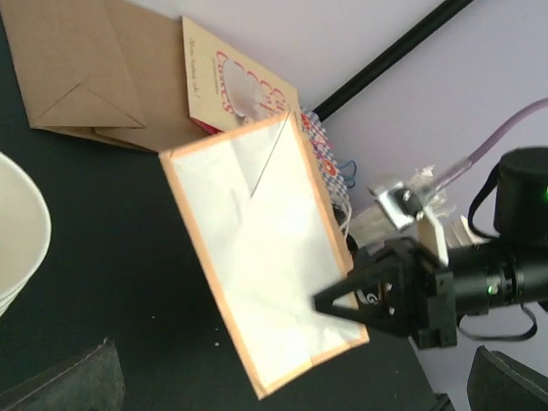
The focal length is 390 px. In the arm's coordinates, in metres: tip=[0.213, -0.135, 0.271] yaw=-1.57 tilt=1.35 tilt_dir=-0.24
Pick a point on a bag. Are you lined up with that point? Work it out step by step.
Bag: pixel (257, 244)
Spot straight below the gripper: below the image
Gap right in the image ≈ 0.072 m
Gap up in the image ≈ 0.170 m
Image right, in the arm's axes = (cos(yaw), sin(yaw)) = (cos(-1.57), sin(-1.57)) = (0.001, -1.000)
Image up, in the arm's axes = (-sin(yaw), cos(yaw)) = (1.000, 0.001)
Move = gap right × image right + gap up × image up = 0.072 × (0.001, -1.000) + 0.170 × (1.000, 0.001) = (0.170, -0.072) m
New position = tip + move = (0.213, -0.135) + (0.170, -0.072) = (0.383, -0.207) m
Distance to move = √(0.170² + (-0.072)²) = 0.185 m
Lined up (within 0.02 m)? 0.185 ≥ 0.02, so no
